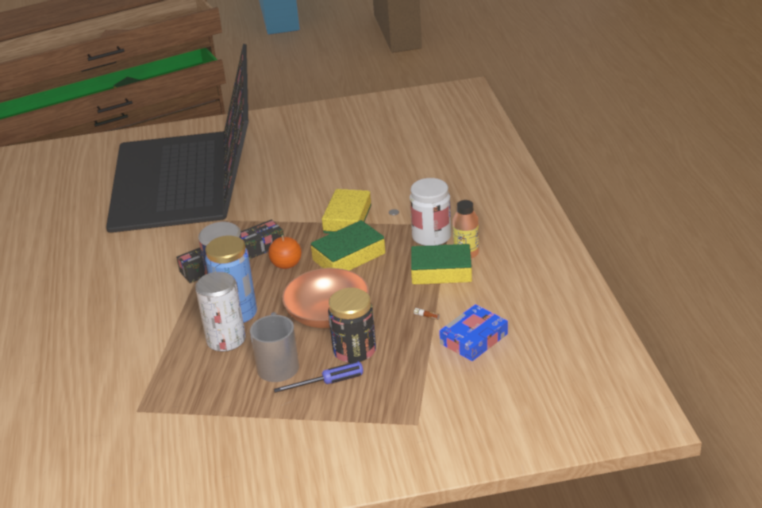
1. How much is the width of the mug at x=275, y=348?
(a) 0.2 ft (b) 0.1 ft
(a) 0.2 ft
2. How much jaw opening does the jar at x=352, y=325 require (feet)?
0.2 ft.
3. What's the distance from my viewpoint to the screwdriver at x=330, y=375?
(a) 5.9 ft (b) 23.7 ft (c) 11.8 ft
(a) 5.9 ft
